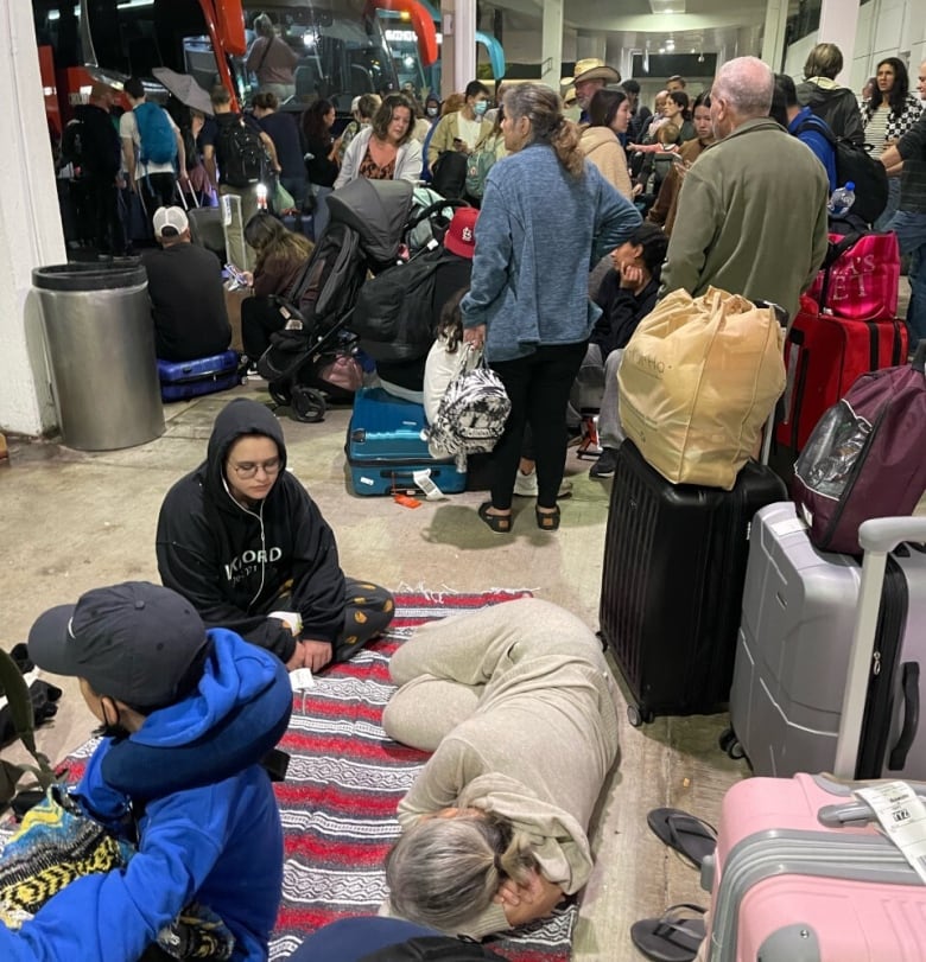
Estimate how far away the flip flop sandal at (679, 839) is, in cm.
224.4
